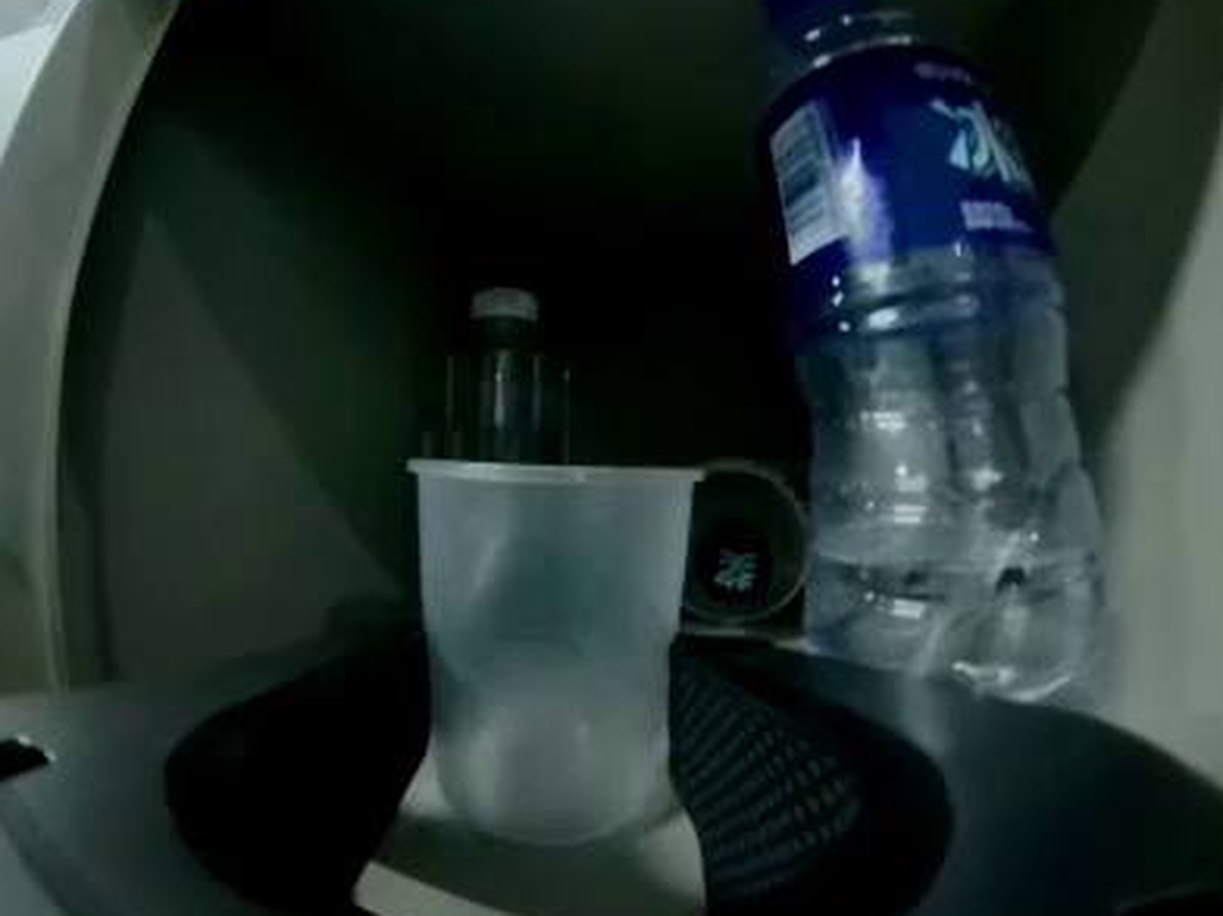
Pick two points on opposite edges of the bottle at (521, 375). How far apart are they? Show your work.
Real size ≈ 6.6 cm
Edges: (448, 375), (567, 375)
Apparent size = 567 − 448 = 119 px
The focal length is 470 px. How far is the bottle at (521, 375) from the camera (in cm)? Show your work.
Distance = focal length × real size / apparent size = 470 × 6.6 / 119 = 26.1 cm
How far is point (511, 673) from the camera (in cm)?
8.0
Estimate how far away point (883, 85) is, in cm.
7.3
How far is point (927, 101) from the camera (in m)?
0.068
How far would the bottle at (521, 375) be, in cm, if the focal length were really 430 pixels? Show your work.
Distance = focal length × real size / apparent size = 430 × 6.6 / 119 = 23.8 cm
